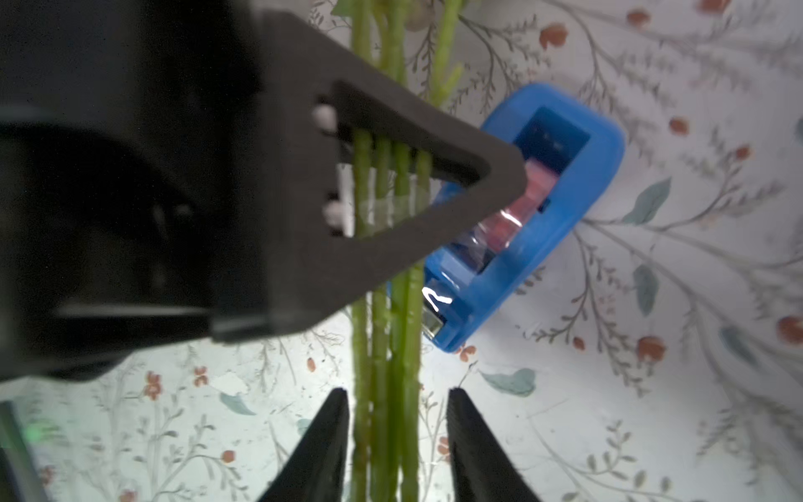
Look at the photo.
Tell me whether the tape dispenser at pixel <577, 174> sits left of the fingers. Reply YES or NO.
NO
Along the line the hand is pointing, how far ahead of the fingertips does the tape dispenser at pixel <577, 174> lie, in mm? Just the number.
45
